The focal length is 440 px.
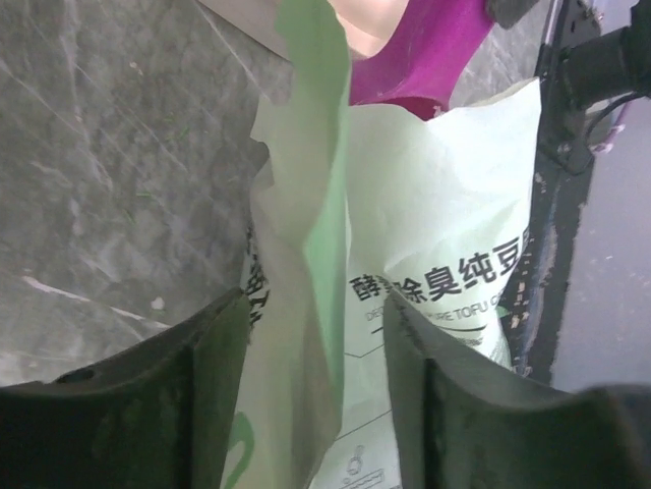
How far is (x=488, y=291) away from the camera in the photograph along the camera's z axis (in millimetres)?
152

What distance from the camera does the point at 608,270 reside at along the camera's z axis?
0.500m

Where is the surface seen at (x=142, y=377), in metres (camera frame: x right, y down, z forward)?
(-0.032, 0.023, 0.077)

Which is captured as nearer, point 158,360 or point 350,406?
point 158,360

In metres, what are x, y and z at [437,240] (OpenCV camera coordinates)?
(0.038, -0.001, 0.146)

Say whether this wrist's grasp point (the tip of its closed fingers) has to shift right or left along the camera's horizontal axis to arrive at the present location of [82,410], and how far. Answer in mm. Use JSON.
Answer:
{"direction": "left", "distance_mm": 27}

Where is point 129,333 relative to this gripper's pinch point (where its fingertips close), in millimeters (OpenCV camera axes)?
(-101, 29, 85)

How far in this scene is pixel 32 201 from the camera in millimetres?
214

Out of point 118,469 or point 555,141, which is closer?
point 118,469

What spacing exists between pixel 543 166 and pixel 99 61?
0.401 m

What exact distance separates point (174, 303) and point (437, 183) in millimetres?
170

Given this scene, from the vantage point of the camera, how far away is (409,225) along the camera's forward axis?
0.144 m

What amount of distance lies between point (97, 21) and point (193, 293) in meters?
0.154

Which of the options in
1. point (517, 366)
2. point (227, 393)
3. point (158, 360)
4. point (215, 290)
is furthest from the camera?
point (517, 366)

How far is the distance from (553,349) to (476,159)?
37.1 cm

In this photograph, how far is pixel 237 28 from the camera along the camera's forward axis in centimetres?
27.3

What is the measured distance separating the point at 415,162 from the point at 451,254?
3.4 centimetres

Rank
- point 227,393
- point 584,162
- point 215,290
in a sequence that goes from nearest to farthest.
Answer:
point 227,393
point 215,290
point 584,162

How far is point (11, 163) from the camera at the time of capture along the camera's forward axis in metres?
0.211

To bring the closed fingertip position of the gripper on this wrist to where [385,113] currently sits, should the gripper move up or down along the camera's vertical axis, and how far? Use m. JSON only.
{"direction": "up", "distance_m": 0.059}

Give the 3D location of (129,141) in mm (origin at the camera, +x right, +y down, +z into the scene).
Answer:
(-106, -56, 239)

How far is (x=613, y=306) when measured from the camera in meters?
0.504

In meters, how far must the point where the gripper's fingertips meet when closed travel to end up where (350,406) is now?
0.063

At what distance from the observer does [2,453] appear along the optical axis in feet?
0.149

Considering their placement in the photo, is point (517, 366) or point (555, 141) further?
point (555, 141)

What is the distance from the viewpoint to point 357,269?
0.157 meters

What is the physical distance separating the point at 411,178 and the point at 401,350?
0.055m
